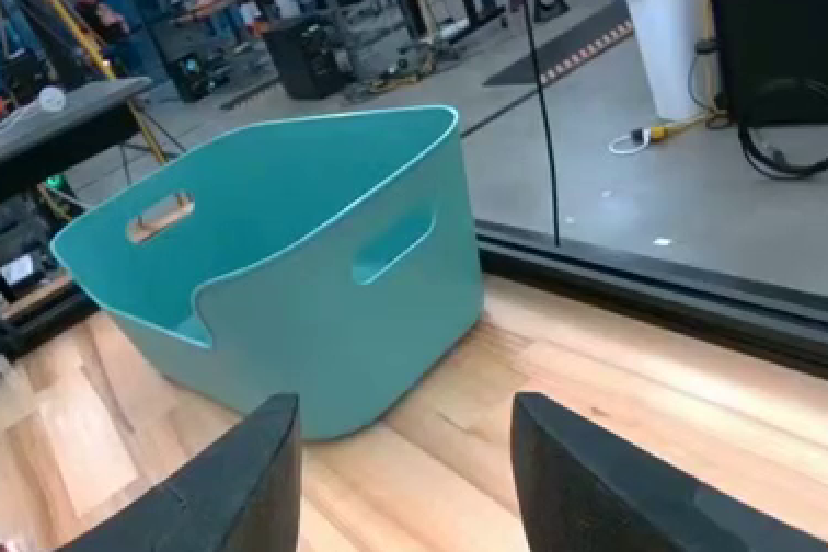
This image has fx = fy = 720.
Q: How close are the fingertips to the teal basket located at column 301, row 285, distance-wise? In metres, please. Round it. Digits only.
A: 0.21
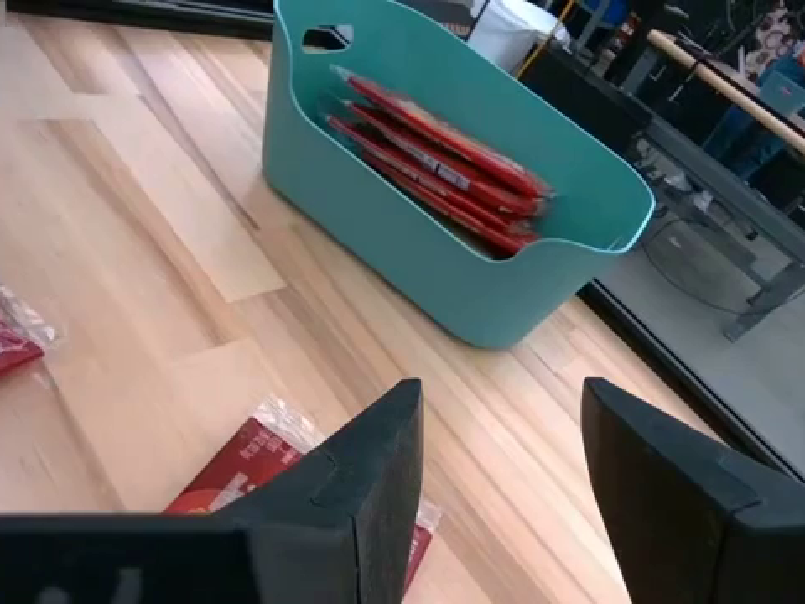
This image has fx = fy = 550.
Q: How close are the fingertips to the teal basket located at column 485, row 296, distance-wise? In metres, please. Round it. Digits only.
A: 0.24
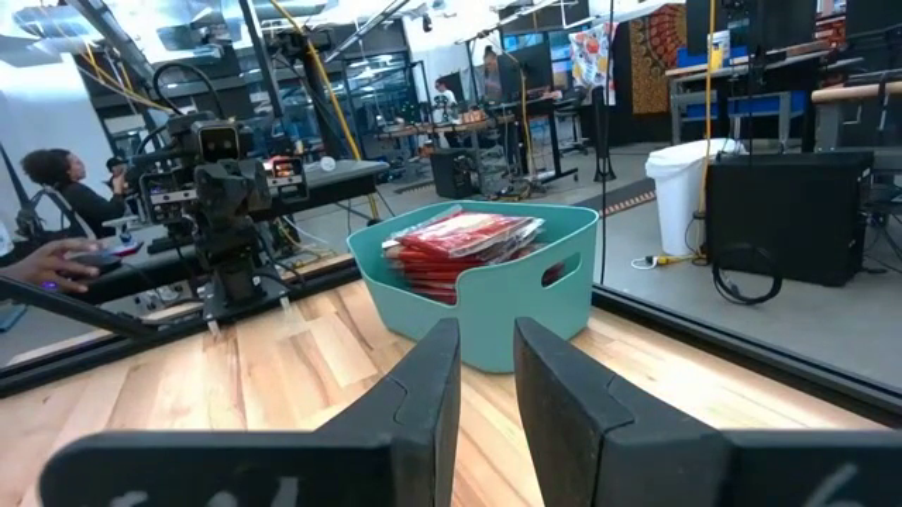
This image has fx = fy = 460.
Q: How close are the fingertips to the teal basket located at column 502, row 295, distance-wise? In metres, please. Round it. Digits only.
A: 0.28
